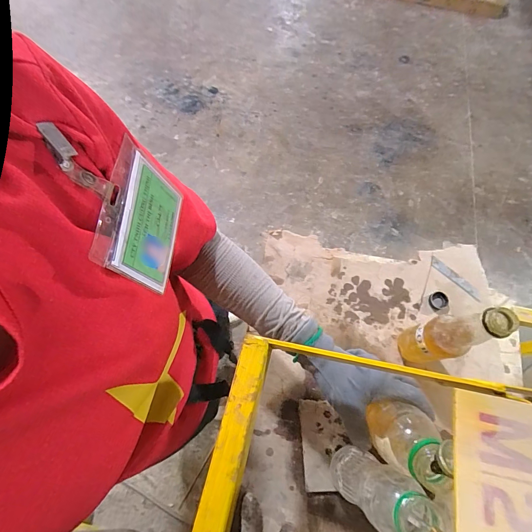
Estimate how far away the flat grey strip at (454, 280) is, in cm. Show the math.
Edges: (431, 260), (480, 297)
Physical size ≈ 10.9 cm
Size in pixels = √((480 - 431)² + (297 - 260)²) = 61 px
Focal length ≈ 320 px
Distance = focal length × physical size / size in pixels = 320 × 10.9 / 61 = 57.2 cm
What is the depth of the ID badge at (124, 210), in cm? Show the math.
Edges: (38, 123), (162, 293)
Physical size ≈ 15.2 cm
Size in pixels = √((162 - 38)² + (293 - 123)²) = 210 px
Distance = focal length × physical size / size in pixels = 320 × 15.2 / 210 = 23.2 cm
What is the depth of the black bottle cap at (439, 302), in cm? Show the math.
Edges: (428, 301), (448, 301)
Physical size ≈ 3.6 cm
Size in pixels = 448 - 428 = 20 px
Distance = focal length × physical size / size in pixels = 320 × 3.6 / 20 = 57.6 cm
